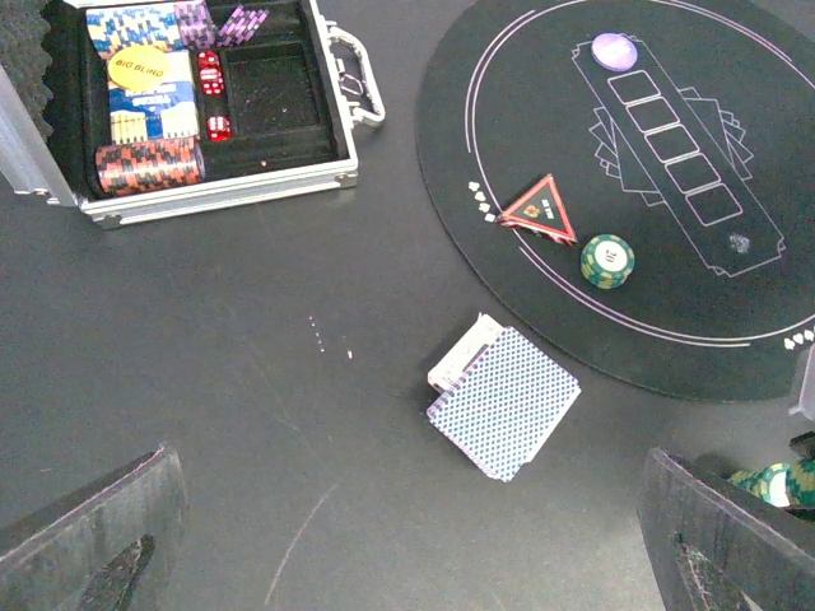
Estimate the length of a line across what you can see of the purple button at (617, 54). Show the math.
Real size ≈ 4.9 cm
Edge pixels: (598, 35), (630, 68)
Size in pixels = √((630 - 598)² + (68 - 35)²) = 46 px
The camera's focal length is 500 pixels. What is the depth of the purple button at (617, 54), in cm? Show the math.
Distance = focal length × real size / size in pixels = 500 × 4.9 / 46 = 53.3 cm
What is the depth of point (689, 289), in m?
0.416
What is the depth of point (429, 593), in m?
0.322
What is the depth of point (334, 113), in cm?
40.6
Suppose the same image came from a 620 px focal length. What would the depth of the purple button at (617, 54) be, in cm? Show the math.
Distance = focal length × real size / size in pixels = 620 × 4.9 / 46 = 66.0 cm
